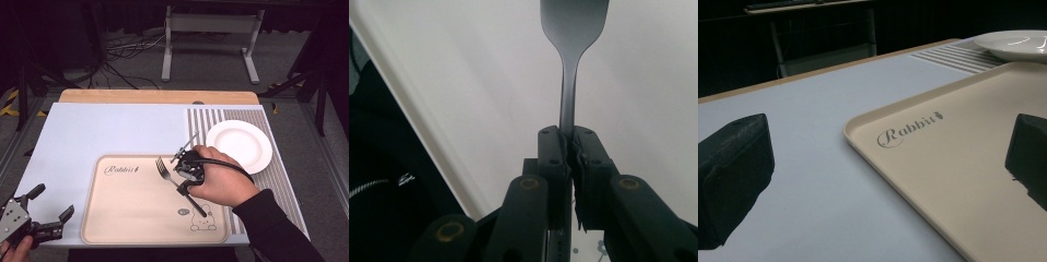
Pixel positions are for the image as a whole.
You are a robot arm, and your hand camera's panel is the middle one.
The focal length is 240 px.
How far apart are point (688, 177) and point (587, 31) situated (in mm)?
152

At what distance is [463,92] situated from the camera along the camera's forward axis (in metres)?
0.22

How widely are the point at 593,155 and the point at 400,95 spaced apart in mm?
202

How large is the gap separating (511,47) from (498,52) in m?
0.01

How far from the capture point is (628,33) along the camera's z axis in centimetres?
18.7

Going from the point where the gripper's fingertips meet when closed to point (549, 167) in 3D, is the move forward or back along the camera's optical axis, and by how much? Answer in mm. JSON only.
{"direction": "back", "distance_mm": 36}

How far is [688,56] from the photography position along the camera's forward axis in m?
0.17

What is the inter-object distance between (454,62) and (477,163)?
9.4 cm

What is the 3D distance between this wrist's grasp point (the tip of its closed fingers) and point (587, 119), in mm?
90

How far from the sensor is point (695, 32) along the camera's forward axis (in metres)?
0.17

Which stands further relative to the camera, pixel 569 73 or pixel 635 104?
pixel 635 104

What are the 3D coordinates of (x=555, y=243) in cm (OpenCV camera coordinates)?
(1.2, 4.2, 8.6)

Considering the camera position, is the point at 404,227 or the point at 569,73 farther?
the point at 404,227

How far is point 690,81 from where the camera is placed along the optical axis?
0.570 feet

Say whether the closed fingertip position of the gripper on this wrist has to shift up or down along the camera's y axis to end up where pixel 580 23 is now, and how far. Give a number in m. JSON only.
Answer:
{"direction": "up", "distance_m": 0.048}

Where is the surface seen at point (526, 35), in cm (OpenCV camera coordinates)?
(0.3, -8.4, 20.8)

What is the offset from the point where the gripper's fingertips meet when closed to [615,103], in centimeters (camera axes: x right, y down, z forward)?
(5.6, -2.9, 7.7)

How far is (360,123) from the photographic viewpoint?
0.27m

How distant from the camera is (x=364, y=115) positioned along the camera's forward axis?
266 mm

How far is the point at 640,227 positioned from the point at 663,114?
0.16m

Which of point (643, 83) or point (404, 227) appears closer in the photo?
point (643, 83)

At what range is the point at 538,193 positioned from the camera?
6.5cm

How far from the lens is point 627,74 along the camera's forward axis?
18.6cm

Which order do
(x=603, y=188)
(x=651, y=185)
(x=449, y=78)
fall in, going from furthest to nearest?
(x=449, y=78) > (x=651, y=185) > (x=603, y=188)

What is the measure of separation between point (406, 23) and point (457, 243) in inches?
9.64

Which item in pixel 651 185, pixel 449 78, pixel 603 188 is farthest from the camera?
pixel 449 78

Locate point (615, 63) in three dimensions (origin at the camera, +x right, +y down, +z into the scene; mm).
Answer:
(76, -55, 189)
